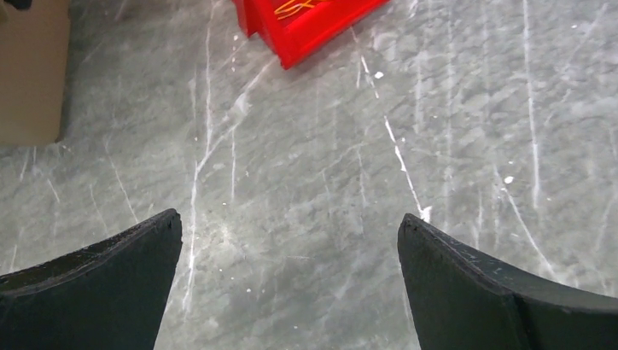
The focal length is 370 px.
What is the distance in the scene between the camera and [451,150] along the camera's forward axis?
31.5 cm

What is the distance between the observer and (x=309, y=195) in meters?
0.296

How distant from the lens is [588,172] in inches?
12.72

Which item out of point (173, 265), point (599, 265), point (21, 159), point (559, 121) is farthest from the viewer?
point (559, 121)

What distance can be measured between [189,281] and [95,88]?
0.174 meters

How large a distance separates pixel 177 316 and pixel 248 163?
0.414 ft

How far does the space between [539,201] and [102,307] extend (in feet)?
1.094

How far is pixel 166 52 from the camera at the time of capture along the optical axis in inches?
12.12

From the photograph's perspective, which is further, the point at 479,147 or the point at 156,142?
the point at 479,147

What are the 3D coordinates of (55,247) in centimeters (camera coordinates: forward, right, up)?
(26.9, -18.9, -5.4)

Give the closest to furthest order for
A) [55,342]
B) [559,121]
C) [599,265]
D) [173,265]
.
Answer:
1. [55,342]
2. [173,265]
3. [599,265]
4. [559,121]

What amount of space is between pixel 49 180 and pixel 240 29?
19.6cm

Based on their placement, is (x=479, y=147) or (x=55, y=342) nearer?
(x=55, y=342)

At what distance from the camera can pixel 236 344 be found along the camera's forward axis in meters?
0.269

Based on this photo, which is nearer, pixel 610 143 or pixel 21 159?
pixel 21 159

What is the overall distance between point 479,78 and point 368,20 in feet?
0.369

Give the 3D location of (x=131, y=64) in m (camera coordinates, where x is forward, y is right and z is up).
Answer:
(0.303, -0.147, 0.092)

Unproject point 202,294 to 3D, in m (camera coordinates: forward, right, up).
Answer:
(0.273, -0.079, -0.089)

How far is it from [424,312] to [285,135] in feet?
0.690

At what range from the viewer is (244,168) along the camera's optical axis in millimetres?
295

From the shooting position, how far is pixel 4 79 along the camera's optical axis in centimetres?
21.4

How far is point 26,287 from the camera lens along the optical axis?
0.071 meters

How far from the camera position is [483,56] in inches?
13.23
